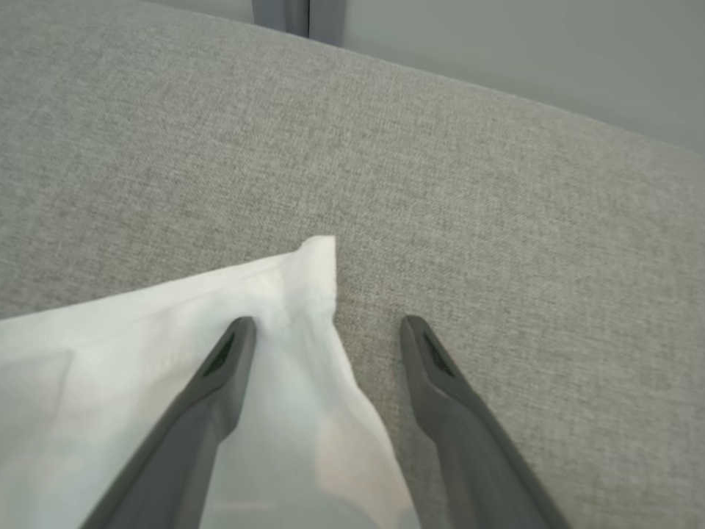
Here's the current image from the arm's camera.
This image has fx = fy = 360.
<question>The point at (158, 130): less than 23 centimetres from camera? Yes or no?</question>
<answer>Yes.</answer>
<question>distance from camera to the point at (121, 69) in cm? Digits only.</question>
<answer>14.0</answer>
<question>Estimate how far from the lens the point at (635, 289) is. Report lengths in cm. Digits only.</question>
<answer>13.0</answer>
<question>Let me know the depth of the point at (139, 138). Report lengths in cm. Digits only.</question>
<answer>13.0</answer>
<question>What is the Euclidean distance between the point at (559, 300) and the point at (139, 138) in cm? Digits only.</question>
<answer>15.9</answer>
<question>How far does the point at (189, 135) lie from the point of view of this shot in cm? Digits only.</question>
<answer>13.2</answer>
